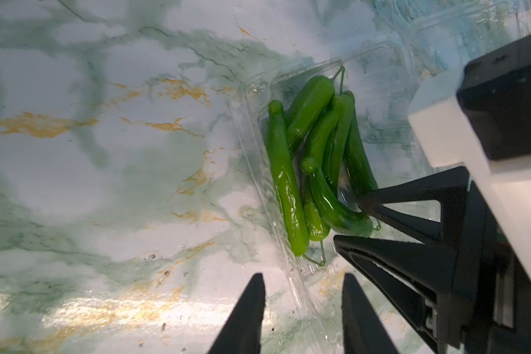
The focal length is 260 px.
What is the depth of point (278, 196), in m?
0.183
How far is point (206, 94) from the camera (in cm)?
16.9
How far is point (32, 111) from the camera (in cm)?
12.7
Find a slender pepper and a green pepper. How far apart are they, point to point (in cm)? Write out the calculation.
Slender pepper: at (313, 99), depth ≈ 19.1 cm
Green pepper: at (276, 143), depth ≈ 17.9 cm
Offset in the image plane ≈ 3.9 cm
Depth offset = 19.1 - 17.9 = 1.2 cm
Distance = √(offset in the image plane² + depth offset²) = √(3.9² + 1.2²) = 4.1 cm
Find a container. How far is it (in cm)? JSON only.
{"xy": [383, 83], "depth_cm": 25.6}
